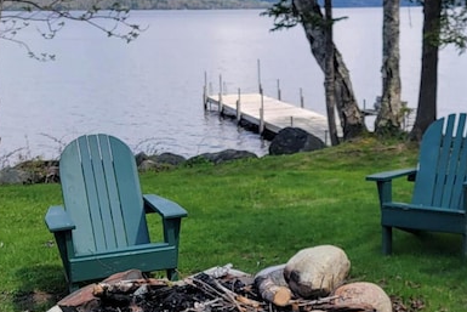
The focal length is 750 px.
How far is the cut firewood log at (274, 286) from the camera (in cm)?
383.0
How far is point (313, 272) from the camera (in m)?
3.90
